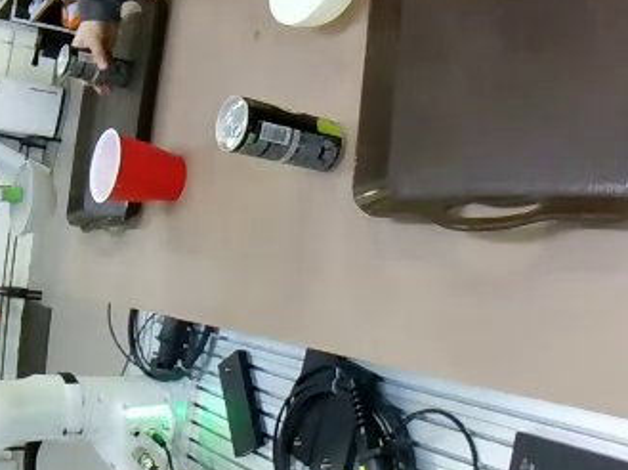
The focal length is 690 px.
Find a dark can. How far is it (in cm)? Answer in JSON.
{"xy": [258, 128], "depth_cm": 58.9}
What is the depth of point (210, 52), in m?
0.88
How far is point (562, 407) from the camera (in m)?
0.57
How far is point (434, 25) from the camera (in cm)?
54.2
